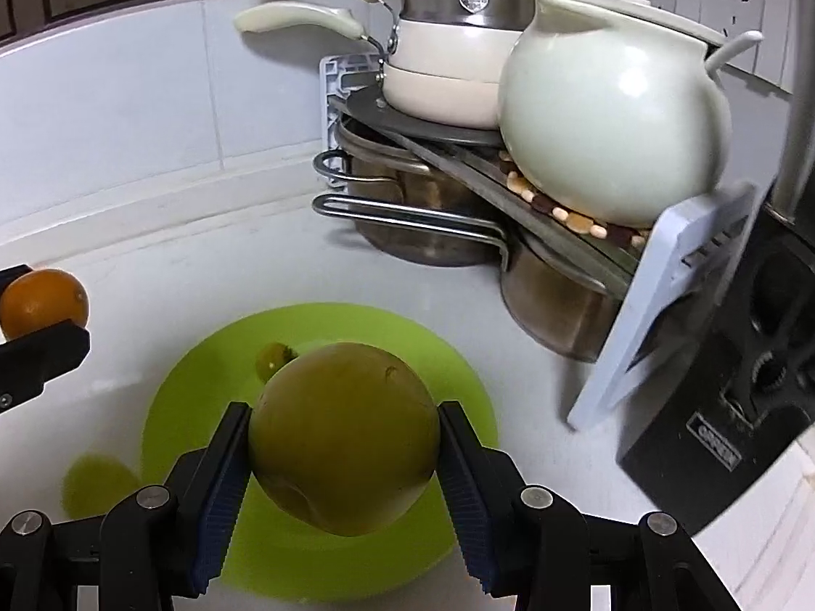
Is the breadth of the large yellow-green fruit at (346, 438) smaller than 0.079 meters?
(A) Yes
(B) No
(A)

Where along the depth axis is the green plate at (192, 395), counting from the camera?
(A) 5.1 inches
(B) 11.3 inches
(B)

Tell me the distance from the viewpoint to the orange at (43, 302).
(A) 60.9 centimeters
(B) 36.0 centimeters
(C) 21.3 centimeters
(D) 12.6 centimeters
(D)

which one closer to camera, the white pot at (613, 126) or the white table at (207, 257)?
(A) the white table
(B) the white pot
(B)

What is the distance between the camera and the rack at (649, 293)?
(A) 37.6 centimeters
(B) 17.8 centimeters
(B)

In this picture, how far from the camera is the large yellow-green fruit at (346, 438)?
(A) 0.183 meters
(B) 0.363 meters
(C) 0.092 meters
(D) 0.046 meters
(C)

